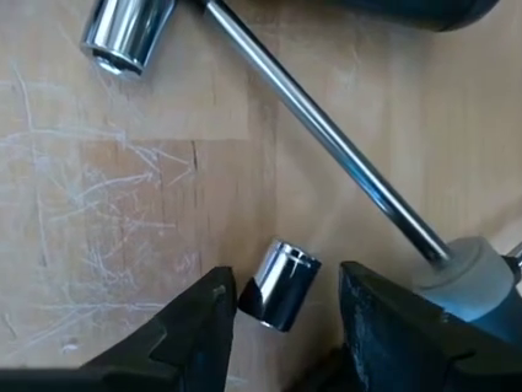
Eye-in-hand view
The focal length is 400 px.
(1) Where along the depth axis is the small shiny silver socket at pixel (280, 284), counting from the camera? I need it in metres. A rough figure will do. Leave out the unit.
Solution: 0.10
